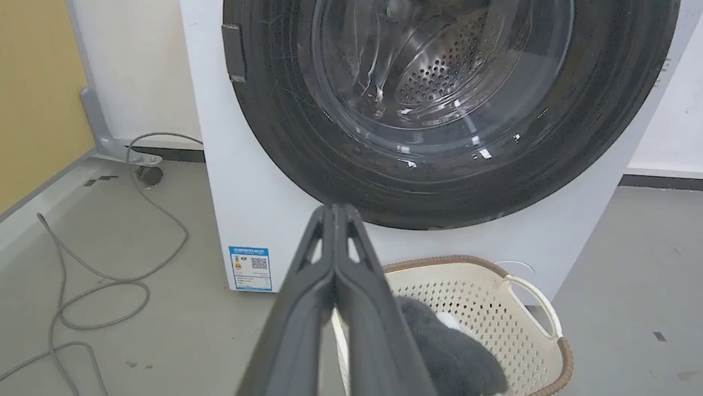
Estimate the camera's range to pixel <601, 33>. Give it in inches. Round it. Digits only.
15
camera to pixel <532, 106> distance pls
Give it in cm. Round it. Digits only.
47
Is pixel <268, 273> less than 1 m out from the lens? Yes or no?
yes
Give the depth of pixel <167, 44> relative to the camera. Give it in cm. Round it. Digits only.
94
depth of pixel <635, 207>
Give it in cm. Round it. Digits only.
103
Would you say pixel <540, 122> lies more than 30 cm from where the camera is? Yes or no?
yes
